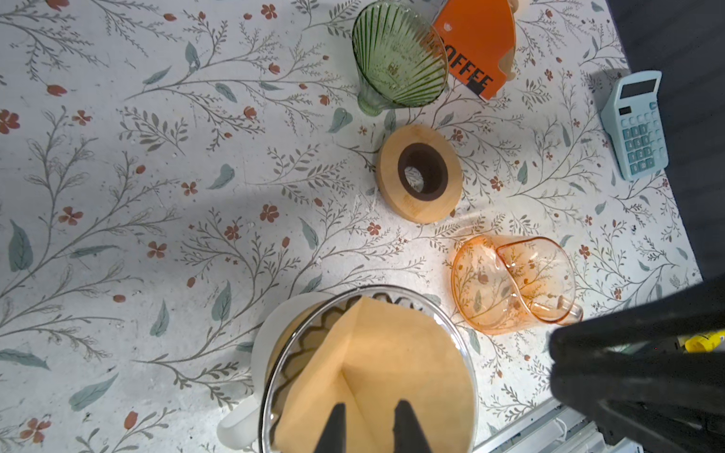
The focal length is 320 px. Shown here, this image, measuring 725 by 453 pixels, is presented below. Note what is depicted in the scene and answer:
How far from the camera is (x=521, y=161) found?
42.6cm

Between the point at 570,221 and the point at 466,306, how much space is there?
0.212 meters

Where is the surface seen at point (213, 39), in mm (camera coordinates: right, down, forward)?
(-142, -166, 316)

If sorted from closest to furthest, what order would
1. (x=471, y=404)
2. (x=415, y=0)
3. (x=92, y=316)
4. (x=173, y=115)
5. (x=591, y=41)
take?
(x=471, y=404) < (x=92, y=316) < (x=173, y=115) < (x=415, y=0) < (x=591, y=41)

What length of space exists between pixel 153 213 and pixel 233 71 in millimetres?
146

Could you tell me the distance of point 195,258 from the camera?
27.4cm

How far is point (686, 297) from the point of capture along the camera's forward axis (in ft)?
0.315

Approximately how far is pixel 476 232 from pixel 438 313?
0.235 meters

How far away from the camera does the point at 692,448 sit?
0.090m

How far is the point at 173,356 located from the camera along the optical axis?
10.02 inches

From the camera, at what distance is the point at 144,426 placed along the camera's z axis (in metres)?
0.240

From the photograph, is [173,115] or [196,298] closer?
[196,298]

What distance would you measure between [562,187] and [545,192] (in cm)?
3.6

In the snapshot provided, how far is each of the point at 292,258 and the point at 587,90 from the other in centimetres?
51.9

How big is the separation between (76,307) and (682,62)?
2.912 feet

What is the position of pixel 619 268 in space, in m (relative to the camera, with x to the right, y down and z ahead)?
(0.372, 0.057, 0.451)

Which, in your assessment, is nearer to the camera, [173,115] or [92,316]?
[92,316]

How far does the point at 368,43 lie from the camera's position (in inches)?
12.13

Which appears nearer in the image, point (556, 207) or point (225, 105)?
point (225, 105)

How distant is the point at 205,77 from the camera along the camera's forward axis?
307mm

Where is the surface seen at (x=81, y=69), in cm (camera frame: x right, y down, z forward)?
(-23.0, -12.0, 27.3)

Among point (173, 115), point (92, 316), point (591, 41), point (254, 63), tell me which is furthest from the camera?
point (591, 41)

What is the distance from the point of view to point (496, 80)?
1.278ft
